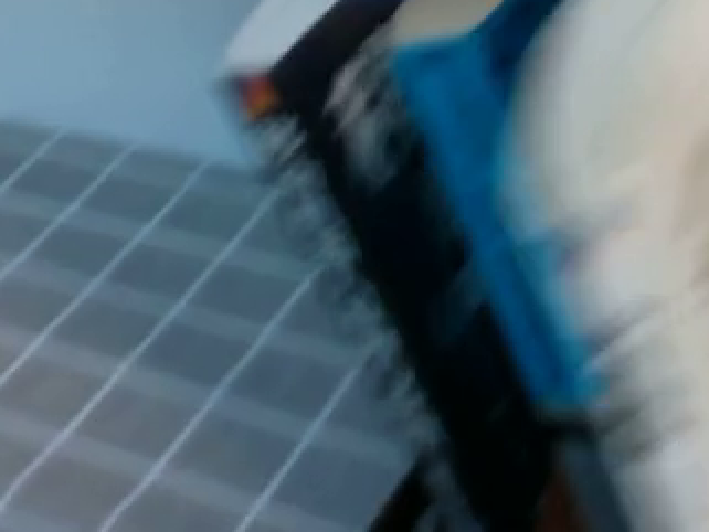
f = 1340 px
Compare the depth of pixel (138,389) and pixel (418,360); which is closer to the camera? Answer: Pixel (418,360).
Which is closer: pixel (87,226), pixel (96,462)? Answer: Pixel (96,462).
Pixel (89,100) — depth (millimetres)? Answer: 671 millimetres.
Let me know the depth of pixel (67,272). In millimetres, please. Answer: 632 millimetres.
What's the z-distance of pixel (168,49) from the camera (millimetres)? Answer: 613 millimetres.
Roughly how far is pixel (89,100) from pixel (168,49) in the actual scene (millimetres)? Answer: 76 millimetres.
